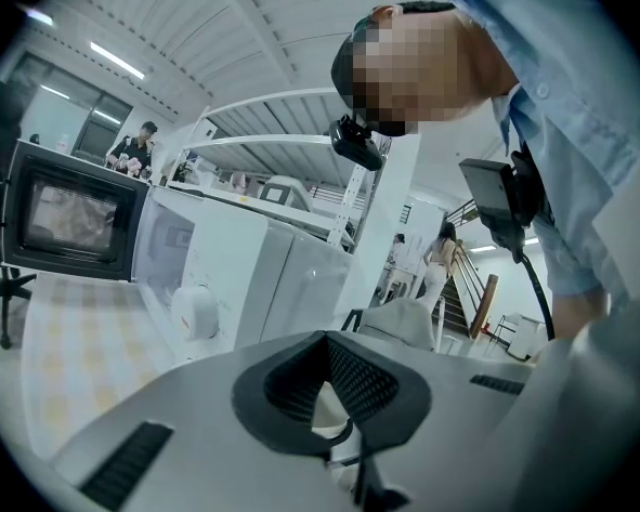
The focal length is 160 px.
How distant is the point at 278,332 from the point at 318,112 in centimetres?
143.4

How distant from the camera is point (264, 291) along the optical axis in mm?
101

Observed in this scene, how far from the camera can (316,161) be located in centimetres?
101.3

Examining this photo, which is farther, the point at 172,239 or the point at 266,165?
the point at 266,165

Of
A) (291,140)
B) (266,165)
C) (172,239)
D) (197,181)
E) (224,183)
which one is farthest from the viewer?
(197,181)

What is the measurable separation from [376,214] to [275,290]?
108.4 centimetres

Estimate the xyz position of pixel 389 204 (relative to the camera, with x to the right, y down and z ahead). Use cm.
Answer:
(47.9, -36.0, 104.6)

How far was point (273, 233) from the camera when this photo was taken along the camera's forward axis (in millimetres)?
91

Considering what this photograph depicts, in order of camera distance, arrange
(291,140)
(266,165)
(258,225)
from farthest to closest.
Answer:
(266,165) > (291,140) > (258,225)

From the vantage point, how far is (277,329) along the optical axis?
13.2 cm

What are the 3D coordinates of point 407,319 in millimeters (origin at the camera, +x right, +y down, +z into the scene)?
(571, 420, 950)

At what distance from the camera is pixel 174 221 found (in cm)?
33.7

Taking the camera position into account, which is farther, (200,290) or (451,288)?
(451,288)

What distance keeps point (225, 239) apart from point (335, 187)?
141.0 cm

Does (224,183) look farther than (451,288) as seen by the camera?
No

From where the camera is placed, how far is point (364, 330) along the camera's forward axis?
40.09 inches

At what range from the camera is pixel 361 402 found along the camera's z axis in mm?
64

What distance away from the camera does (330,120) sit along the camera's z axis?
3.430ft

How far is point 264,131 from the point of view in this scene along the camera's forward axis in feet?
4.666

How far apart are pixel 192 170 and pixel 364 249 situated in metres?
5.004

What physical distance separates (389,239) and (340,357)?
1079 millimetres

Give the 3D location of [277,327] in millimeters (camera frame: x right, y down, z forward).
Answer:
(-36, 61, 131)

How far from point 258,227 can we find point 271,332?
0.086m
